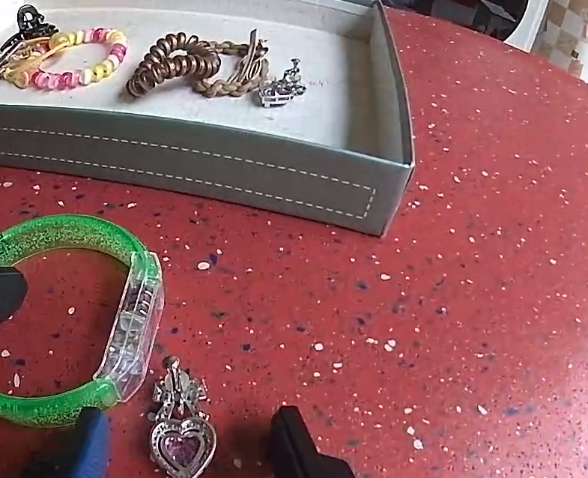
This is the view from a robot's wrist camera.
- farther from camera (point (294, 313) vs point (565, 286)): point (565, 286)
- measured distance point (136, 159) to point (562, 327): 7 inches
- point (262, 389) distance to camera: 5 inches
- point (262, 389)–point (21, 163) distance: 6 inches
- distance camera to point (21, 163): 7 inches
